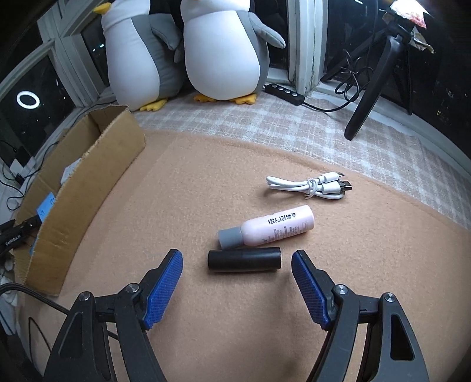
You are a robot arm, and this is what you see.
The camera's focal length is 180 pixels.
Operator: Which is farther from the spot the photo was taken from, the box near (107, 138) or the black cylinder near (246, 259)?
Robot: The box is more distant.
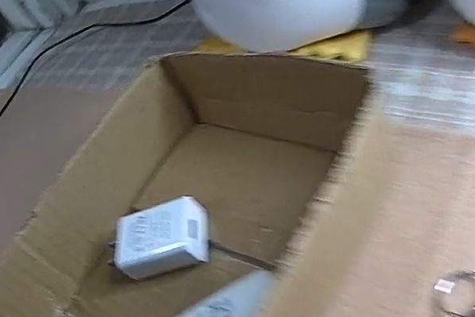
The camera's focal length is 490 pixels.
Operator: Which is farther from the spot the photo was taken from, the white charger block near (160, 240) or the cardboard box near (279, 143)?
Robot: The cardboard box is more distant.
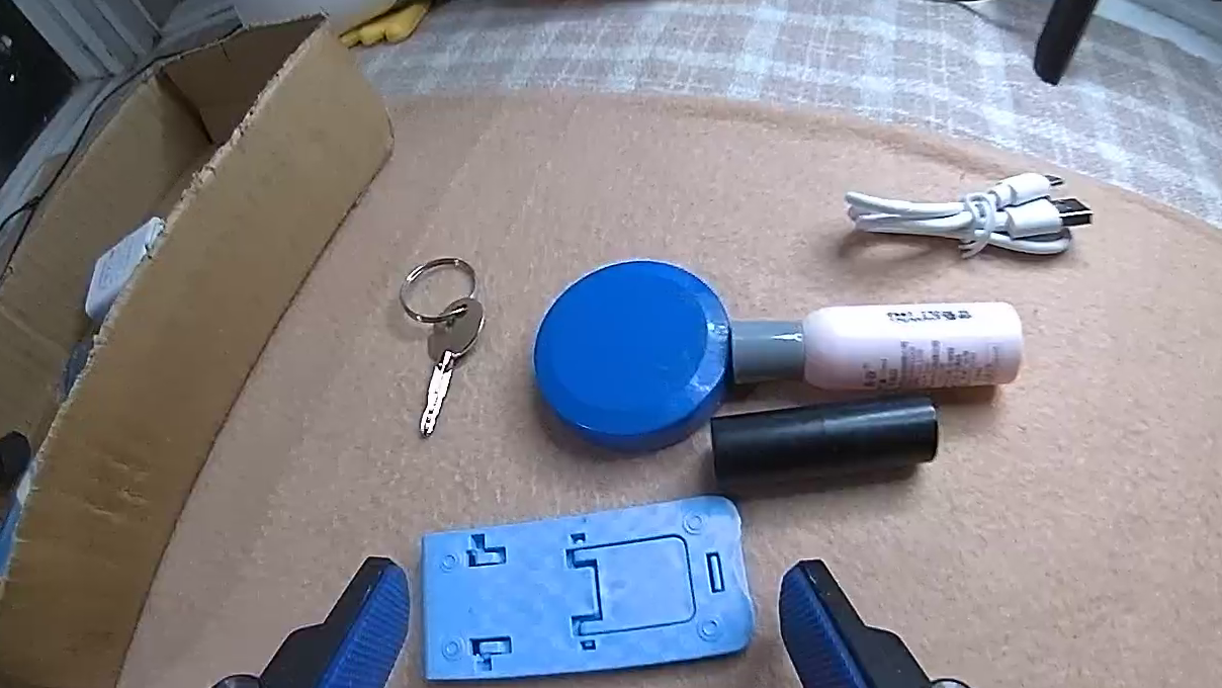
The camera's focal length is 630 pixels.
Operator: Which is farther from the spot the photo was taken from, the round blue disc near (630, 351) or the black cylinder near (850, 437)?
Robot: The round blue disc is more distant.
